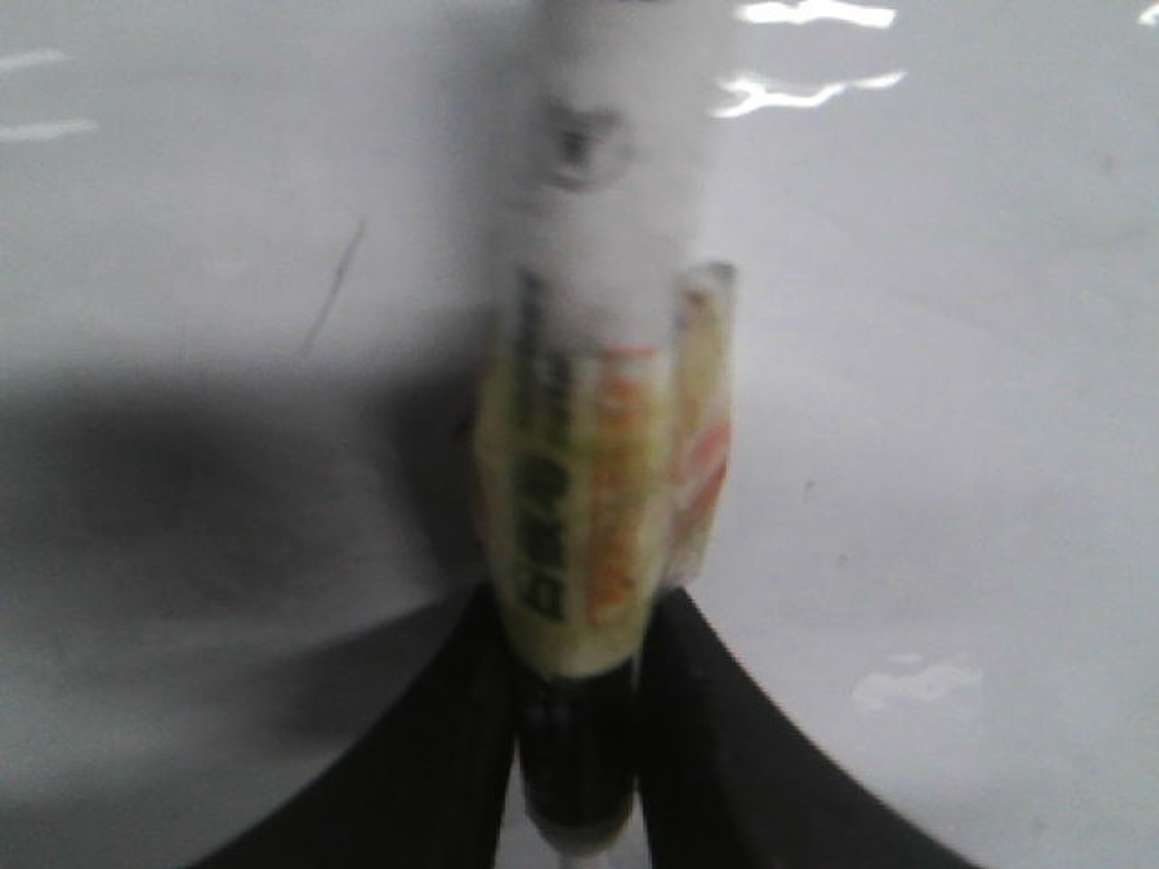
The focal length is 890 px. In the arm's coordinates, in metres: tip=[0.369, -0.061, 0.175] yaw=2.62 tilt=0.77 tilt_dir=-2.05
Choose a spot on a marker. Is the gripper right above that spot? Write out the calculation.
Marker: pixel (607, 455)
Where the gripper would land: (577, 652)
Error right in the picture ≈ 0.002 m
Error up in the picture ≈ 0.011 m
Picture right, in the arm's axes = (cos(yaw), sin(yaw)) = (cos(2.62), sin(2.62)) = (-0.867, 0.498)
Picture up, in the arm's axes = (-sin(yaw), cos(yaw)) = (-0.498, -0.867)
Move = error right · picture right + error up · picture up = 0.002 · (-0.867, 0.498) + 0.011 · (-0.498, -0.867) = (-0.007, -0.009) m
New position = tip + move = (0.369, -0.061) + (-0.007, -0.009) = (0.362, -0.070) m
Distance to move = √((-0.007)² + (-0.009)²) = 0.011 m
Lined up (within 0.02 m)? 0.011 < 0.02, so yes
